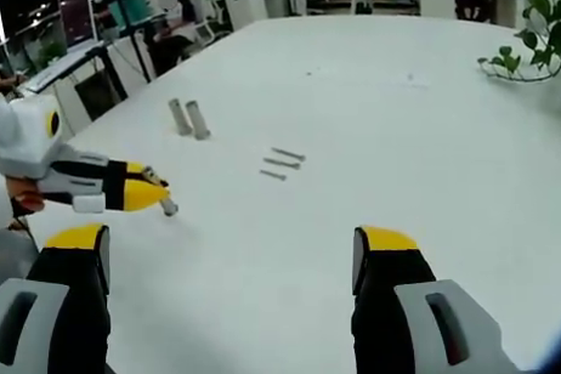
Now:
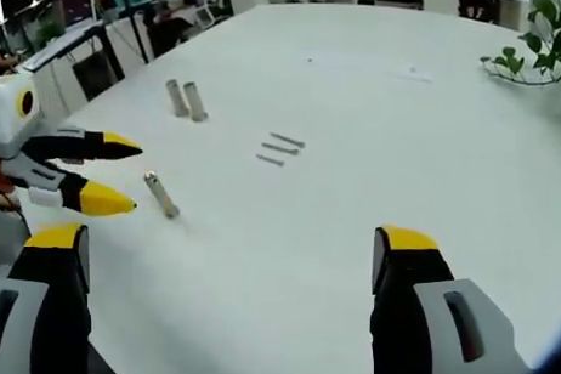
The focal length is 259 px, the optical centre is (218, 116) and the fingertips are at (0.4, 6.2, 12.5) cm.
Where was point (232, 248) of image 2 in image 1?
[237, 261]
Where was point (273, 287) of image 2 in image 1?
[276, 297]
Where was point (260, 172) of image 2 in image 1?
[263, 187]
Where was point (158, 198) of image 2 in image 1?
[167, 214]
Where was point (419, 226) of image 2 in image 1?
[400, 227]
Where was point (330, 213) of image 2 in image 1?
[331, 223]
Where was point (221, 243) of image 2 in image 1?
[227, 257]
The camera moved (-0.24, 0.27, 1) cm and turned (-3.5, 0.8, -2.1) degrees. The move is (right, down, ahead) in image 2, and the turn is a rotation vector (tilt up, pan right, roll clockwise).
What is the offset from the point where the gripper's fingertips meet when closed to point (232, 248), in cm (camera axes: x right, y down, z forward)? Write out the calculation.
Match in image 1: (237, 261)
Lens distortion: too large to triangulate
Depth by eye ~ 22.5 cm
Right of the camera ~ 1.3 cm
Down from the camera ~ 12.6 cm
From the fingertips = (right, down, depth) - fingertips = (1.3, 12.6, 22.5) - (0.4, 6.2, 12.5) = (0.9, 6.4, 10.0) cm
Is that point where the fingertips would close? no
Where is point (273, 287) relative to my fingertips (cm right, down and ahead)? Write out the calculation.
Match in image 1: (276, 297)
Lens distortion: too large to triangulate
Depth by eye ~ 18.1 cm
Right of the camera ~ 4.6 cm
Down from the camera ~ 14.5 cm
From the fingertips = (right, down, depth) - fingertips = (4.6, 14.5, 18.1) - (0.4, 6.2, 12.5) = (4.2, 8.3, 5.6) cm
Is that point where the fingertips would close? no
